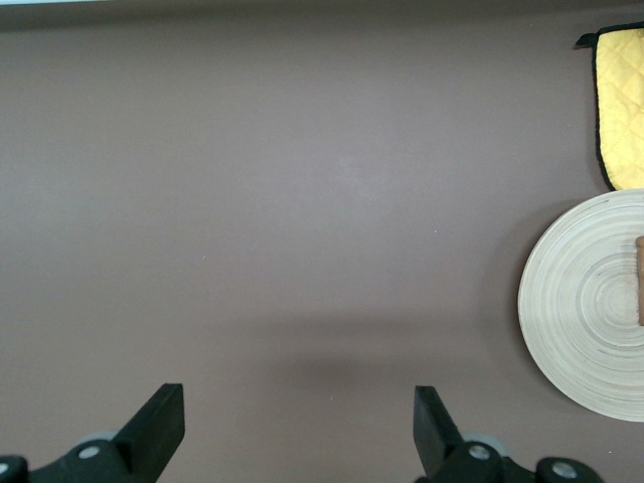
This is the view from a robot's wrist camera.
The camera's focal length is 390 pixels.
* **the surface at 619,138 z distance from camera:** 51.6 cm.
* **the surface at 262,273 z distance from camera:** 57.1 cm.
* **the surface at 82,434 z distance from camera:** 60.4 cm.
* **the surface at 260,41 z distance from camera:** 56.3 cm.
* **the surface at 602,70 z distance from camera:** 52.1 cm.
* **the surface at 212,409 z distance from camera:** 58.0 cm.
